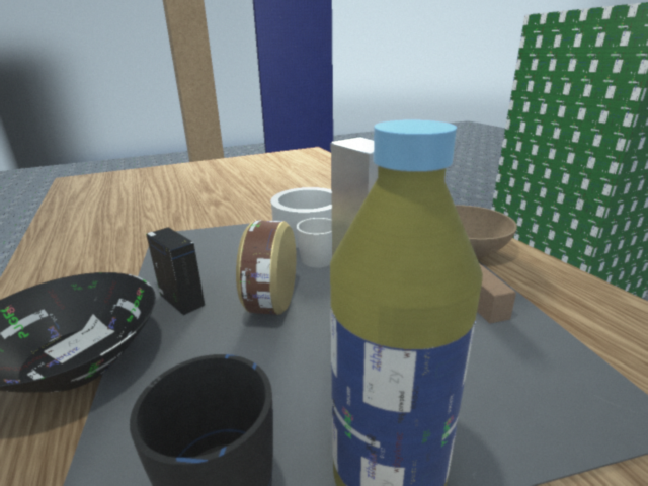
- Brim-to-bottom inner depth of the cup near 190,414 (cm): 6.3
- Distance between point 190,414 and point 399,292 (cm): 15.1
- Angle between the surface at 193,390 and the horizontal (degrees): 87
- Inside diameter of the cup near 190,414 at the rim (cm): 5.9
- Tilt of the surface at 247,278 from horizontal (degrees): 75
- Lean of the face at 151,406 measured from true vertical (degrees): 2
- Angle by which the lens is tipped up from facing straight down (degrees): 64
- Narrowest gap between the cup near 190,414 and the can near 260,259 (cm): 10.7
